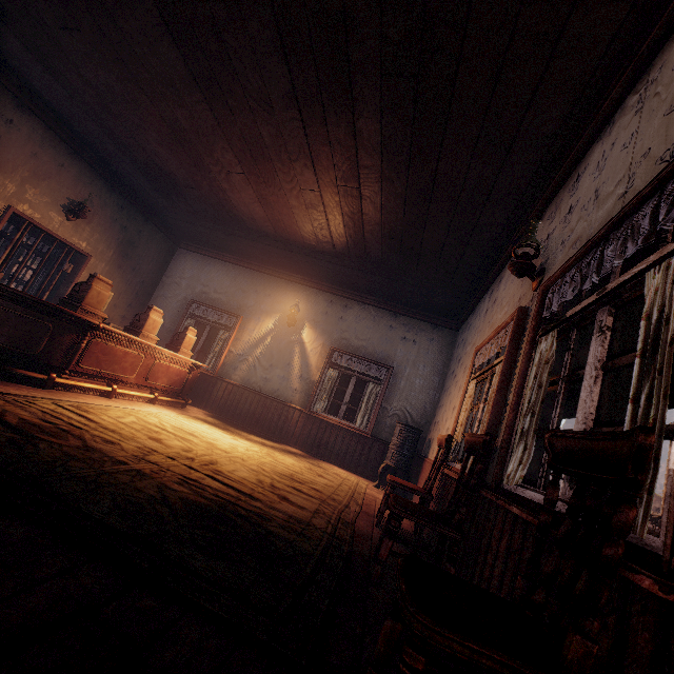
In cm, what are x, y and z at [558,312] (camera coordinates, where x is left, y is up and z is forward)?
(-161, 18, 244)

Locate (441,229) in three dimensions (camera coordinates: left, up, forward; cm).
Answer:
(-151, 156, 486)

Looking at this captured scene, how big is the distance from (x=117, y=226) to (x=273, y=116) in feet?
18.0

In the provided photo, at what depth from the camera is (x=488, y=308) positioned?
16.6ft

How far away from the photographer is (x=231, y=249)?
869cm

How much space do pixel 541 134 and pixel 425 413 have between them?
18.3ft

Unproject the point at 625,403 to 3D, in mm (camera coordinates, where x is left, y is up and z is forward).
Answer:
(-3616, -839, 4230)

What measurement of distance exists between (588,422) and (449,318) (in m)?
6.39

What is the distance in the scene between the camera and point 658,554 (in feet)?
3.09

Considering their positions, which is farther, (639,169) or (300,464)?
(300,464)

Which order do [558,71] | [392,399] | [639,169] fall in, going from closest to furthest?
[639,169], [558,71], [392,399]

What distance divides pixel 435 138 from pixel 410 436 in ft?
16.3

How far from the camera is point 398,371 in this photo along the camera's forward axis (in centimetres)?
775

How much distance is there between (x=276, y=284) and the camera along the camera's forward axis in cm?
878

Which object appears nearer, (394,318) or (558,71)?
(558,71)

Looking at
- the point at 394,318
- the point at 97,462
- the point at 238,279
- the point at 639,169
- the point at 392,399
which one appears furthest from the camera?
the point at 238,279

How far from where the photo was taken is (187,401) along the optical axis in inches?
278

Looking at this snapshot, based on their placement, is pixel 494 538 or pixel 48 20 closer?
pixel 494 538

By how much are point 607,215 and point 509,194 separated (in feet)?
6.42

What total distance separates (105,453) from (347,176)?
4.11 meters

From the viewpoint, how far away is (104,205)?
7.17 meters

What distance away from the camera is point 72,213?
21.5 ft

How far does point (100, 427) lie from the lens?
329 centimetres
